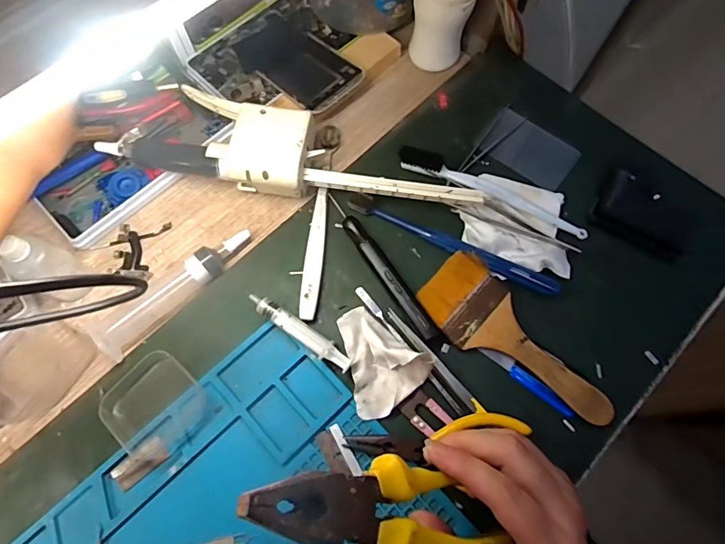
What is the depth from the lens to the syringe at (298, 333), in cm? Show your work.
Edge pixels: (249, 297), (350, 366)
Physical span parallel to the image plane ≈ 9.3 cm
Span in the image = √((350 − 249)² + (366 − 297)²) = 122 px
Focal length ≈ 450 px
Depth = focal length × physical span ÷ span in the image = 450 × 9.3 ÷ 122 = 34.3 cm
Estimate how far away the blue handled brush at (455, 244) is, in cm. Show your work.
Edge pixels: (349, 198), (558, 292)
Physical span parallel to the image plane ≈ 19.0 cm
Span in the image = √((558 − 349)² + (292 − 198)²) = 229 px
Depth = focal length × physical span ÷ span in the image = 450 × 19.0 ÷ 229 = 37.3 cm
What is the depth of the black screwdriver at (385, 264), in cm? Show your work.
Edge pixels: (330, 194), (439, 346)
Physical span parallel to the image plane ≈ 15.2 cm
Span in the image = √((439 − 330)² + (346 − 194)²) = 187 px
Depth = focal length × physical span ÷ span in the image = 450 × 15.2 ÷ 187 = 36.6 cm
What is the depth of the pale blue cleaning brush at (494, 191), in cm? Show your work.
Edge pixels: (398, 156), (587, 232)
Physical span parallel to the image plane ≈ 17.5 cm
Span in the image = √((587 − 398)² + (232 − 156)²) = 204 px
Depth = focal length × physical span ÷ span in the image = 450 × 17.5 ÷ 204 = 38.6 cm
